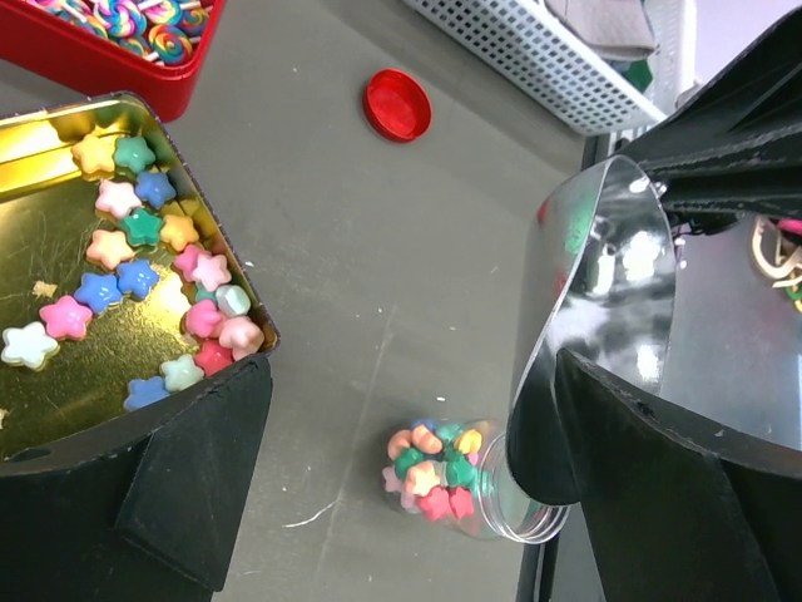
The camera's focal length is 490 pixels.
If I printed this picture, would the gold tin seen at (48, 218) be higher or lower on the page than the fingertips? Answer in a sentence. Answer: The gold tin seen at (48, 218) is higher in the picture.
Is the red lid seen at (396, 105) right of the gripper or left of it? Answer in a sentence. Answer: In the photo, the red lid seen at (396, 105) is found to the left of the gripper.
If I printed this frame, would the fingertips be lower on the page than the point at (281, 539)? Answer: No.
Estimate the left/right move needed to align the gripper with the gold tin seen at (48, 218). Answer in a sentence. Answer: The left-right offset of the gold tin with respect to the end effector is 21.2 cm left.
